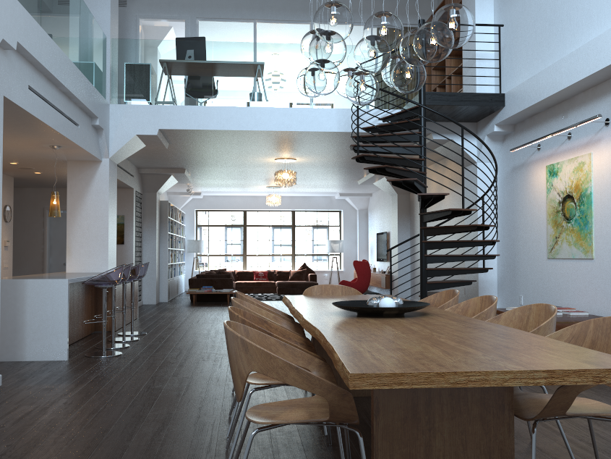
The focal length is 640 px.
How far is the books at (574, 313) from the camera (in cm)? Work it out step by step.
Edges: (562, 312), (589, 313)
Actual span ≈ 29.1 cm
Span in pixels = √((589 − 562)² + (313 − 312)²) = 27 px
Distance from the camera = focal length × actual span ÷ span in pixels = 640 × 29.1 ÷ 27 = 689.8 cm
